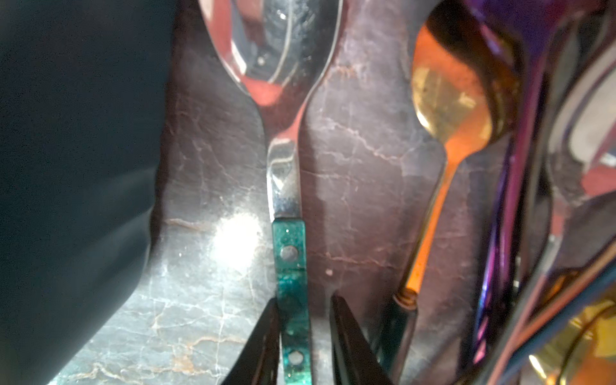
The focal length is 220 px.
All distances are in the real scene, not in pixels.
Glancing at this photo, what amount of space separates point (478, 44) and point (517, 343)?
0.10 metres

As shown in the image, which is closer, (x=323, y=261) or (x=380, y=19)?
(x=380, y=19)

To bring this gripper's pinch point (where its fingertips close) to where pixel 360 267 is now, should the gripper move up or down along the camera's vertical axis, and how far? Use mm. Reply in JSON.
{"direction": "up", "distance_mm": 20}

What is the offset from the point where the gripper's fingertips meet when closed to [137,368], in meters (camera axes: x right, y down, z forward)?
(-0.085, 0.035, 0.014)

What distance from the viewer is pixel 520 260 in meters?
0.08

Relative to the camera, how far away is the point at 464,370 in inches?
3.94

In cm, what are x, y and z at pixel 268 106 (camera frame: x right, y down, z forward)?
(-1.3, -2.7, 7.5)

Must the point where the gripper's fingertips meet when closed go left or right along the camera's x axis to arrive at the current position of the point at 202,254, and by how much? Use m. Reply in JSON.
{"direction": "left", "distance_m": 0.045}

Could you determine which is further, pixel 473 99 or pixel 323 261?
pixel 323 261

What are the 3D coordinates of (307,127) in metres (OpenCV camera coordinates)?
(0.001, -0.021, 0.080)

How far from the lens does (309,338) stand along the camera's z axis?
0.09 meters

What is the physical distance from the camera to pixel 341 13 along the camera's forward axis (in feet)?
0.23

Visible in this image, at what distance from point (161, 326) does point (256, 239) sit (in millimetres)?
64

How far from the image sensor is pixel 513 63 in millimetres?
60

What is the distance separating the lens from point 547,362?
8.4 cm

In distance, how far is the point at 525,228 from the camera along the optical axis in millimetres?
77

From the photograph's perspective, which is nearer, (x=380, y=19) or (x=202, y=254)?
(x=380, y=19)

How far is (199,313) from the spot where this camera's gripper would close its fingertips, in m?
0.05

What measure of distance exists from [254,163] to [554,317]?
0.12 meters

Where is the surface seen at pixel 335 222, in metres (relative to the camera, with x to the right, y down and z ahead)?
(0.012, 0.013, 0.087)

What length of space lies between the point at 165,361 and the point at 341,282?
9.7 centimetres

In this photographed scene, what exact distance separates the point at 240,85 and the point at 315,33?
29 mm

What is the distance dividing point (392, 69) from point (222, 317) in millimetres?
119

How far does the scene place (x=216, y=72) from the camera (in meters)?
0.08

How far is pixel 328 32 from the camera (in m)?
0.07
